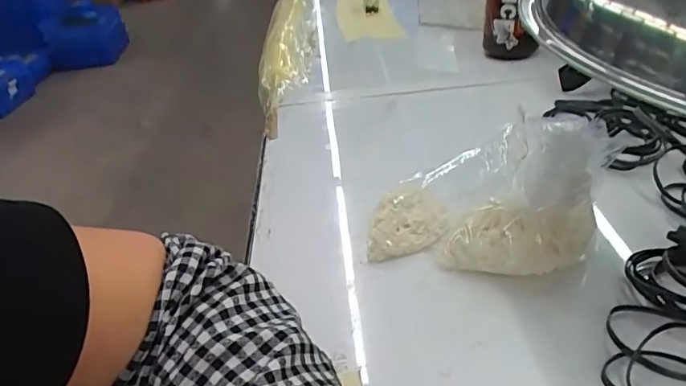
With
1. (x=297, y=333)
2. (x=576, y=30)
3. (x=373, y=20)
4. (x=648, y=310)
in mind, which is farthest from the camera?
(x=373, y=20)

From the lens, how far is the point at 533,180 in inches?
12.25

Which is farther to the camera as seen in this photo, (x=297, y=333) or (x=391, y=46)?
(x=391, y=46)

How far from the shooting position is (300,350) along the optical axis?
0.245m

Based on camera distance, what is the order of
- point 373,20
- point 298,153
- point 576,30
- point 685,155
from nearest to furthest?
point 576,30 < point 685,155 < point 298,153 < point 373,20

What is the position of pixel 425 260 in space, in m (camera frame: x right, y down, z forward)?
(0.060, 0.049, 0.367)

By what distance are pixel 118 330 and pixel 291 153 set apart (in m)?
0.309

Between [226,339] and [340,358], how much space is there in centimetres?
9.2

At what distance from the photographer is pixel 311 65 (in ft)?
2.223

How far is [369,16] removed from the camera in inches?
35.52

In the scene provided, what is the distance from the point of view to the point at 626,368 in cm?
27.5

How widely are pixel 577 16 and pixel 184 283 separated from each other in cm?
22.7

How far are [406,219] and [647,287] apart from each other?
0.523 feet

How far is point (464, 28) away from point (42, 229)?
2.414 feet

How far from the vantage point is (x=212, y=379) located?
225 millimetres

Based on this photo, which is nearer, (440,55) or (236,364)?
(236,364)

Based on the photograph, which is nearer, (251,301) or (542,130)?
(251,301)

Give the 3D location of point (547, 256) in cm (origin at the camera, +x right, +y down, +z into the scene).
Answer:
(13.4, 4.2, 33.0)

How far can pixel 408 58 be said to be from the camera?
855 millimetres

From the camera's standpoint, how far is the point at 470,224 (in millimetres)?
333

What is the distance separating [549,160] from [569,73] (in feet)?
1.037

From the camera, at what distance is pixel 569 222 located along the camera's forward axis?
321 millimetres

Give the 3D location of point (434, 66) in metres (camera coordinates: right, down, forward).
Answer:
(0.163, -0.227, 0.903)
